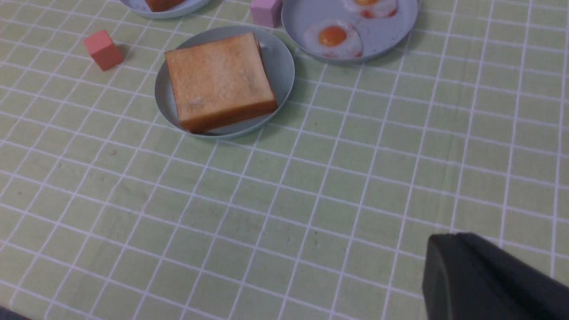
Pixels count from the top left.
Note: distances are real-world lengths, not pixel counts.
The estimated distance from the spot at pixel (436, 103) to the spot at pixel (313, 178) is 7 inches.
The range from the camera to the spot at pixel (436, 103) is 20 inches.
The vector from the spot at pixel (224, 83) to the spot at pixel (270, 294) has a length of 10 inches.
